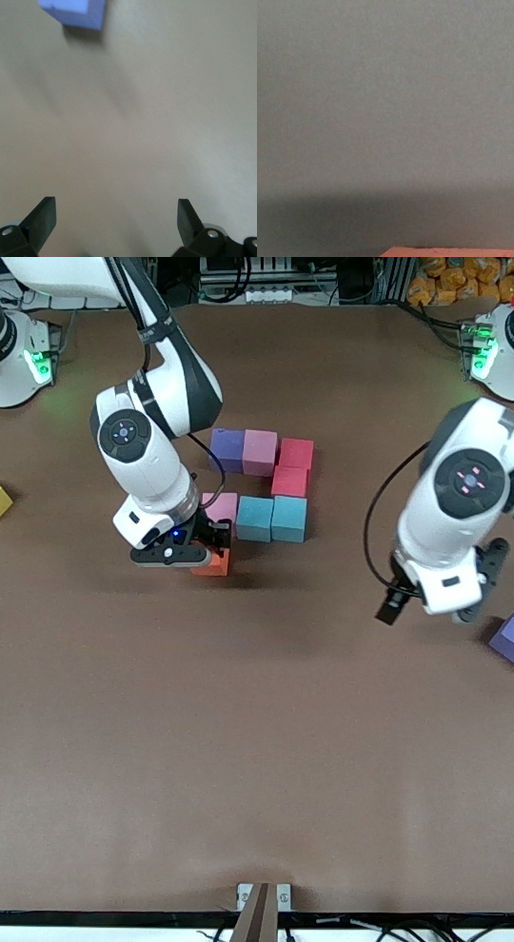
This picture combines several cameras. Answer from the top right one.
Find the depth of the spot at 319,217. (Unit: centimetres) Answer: 21.2
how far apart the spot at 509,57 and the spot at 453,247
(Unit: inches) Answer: 3.3
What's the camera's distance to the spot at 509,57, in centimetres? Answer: 18.0
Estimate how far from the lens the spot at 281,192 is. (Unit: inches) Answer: 8.7
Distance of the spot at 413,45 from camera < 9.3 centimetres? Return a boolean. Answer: false
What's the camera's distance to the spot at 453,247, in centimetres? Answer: 18.7
